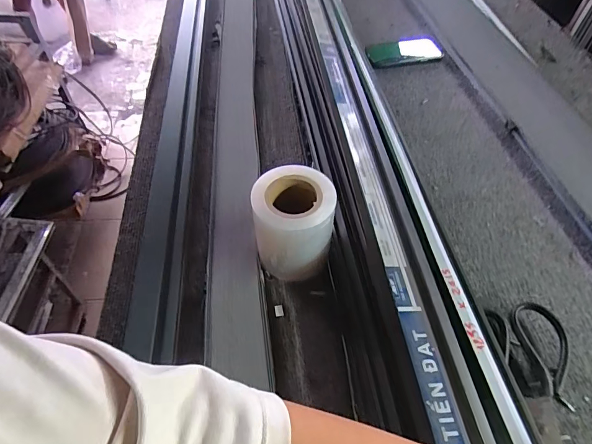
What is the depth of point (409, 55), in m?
0.738
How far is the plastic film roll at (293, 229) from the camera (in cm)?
42.4
